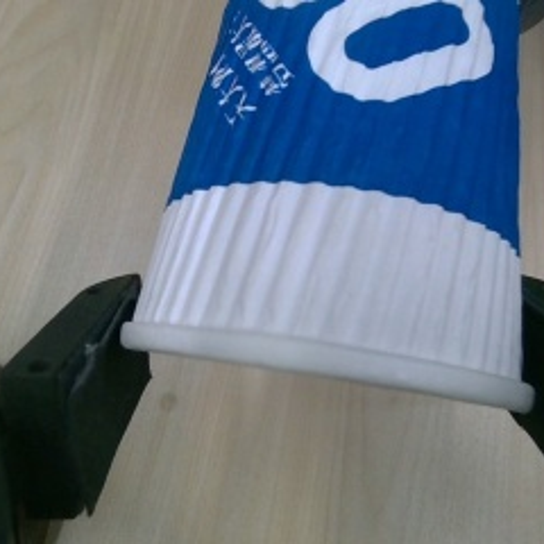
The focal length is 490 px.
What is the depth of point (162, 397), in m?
0.177
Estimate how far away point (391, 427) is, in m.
0.181
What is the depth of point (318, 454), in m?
0.176
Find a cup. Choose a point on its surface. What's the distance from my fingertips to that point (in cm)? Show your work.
Where the fingertips would meet: pixel (311, 304), depth ≈ 11.4 cm
Cup: pixel (334, 266), depth ≈ 5.6 cm
Forward = object depth − fingertip depth = 5.6 − 11.4 = -5.8 cm
Right of the fingertips ≈ -0.2 cm
Down from the fingertips ≈ -0.8 cm
Total distance = √(forward² + right² + down²) = √((-5.8)² + (-0.2)² + (-0.8)²) = 5.9 cm
